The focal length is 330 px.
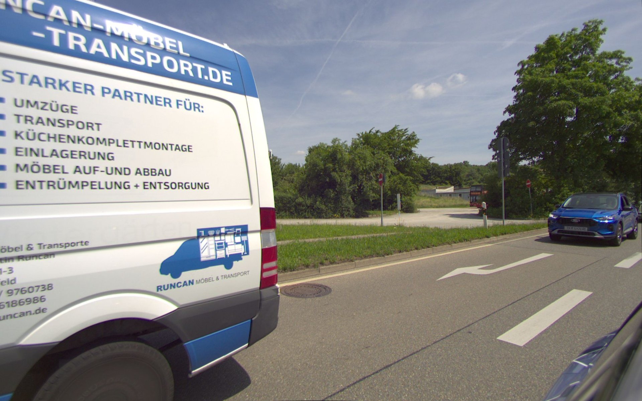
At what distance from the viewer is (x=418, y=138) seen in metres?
38.1

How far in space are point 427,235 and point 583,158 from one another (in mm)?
22766

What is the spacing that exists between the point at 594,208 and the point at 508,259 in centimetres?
533

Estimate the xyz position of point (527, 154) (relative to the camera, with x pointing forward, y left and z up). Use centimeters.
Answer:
(2844, -1809, 345)

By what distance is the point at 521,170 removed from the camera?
2571 centimetres

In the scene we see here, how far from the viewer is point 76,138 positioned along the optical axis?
1763 millimetres

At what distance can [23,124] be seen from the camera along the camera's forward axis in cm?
164

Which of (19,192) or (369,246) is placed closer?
(19,192)

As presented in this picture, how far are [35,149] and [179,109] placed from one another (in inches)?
31.1

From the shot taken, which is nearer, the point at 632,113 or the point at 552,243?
the point at 552,243

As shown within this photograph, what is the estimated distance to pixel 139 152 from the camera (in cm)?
196

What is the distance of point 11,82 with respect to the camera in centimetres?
163

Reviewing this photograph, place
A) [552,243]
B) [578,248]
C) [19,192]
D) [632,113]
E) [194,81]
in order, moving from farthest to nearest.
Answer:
[632,113]
[552,243]
[578,248]
[194,81]
[19,192]

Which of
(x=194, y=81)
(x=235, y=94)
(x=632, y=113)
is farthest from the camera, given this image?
(x=632, y=113)

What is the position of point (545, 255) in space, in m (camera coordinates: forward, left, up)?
(8.43, -5.80, -1.44)

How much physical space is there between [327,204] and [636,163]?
1067 inches

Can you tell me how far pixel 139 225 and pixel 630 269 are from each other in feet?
29.5

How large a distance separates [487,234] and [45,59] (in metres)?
12.0

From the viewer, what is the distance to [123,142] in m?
1.87

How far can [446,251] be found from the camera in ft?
30.2

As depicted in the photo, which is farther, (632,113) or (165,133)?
(632,113)

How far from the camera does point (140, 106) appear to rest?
6.62ft

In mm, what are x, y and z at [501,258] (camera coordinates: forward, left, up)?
(8025, -4458, -1446)
